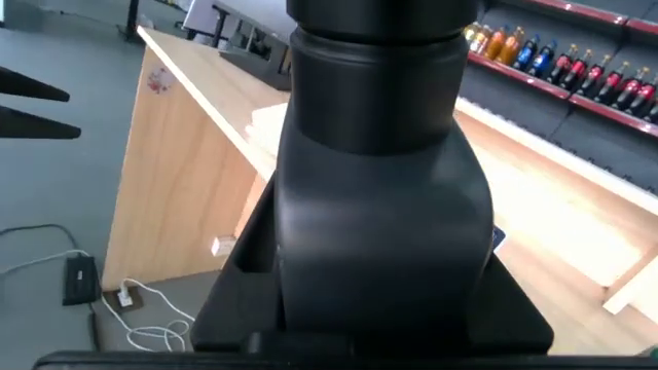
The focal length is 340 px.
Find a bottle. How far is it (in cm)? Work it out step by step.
Pixel: (597, 70)
Edge pixels: (582, 94), (607, 54)
Apparent size = sqrt((607 - 582)^2 + (94 - 54)^2) = 47 px
Physical size: about 24.1 cm
Depth = focal length * physical size / apparent size = 340 * 24.1 / 47 = 174.3 cm
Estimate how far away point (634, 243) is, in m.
0.578
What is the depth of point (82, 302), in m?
1.266
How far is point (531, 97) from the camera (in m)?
1.973
